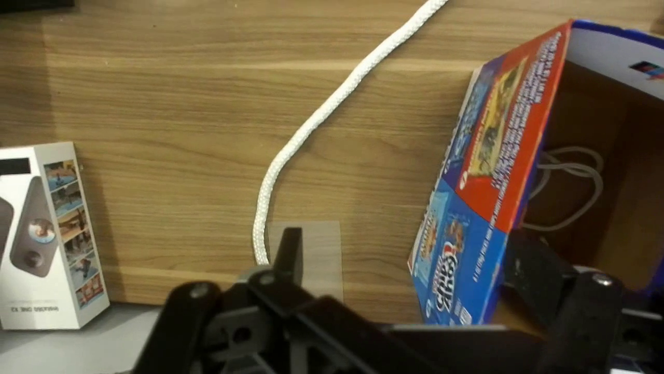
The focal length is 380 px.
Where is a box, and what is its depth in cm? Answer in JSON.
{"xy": [54, 296], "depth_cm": 47.3}
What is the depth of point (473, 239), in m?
0.26
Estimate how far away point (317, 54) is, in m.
0.43
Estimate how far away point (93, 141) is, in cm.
48.2
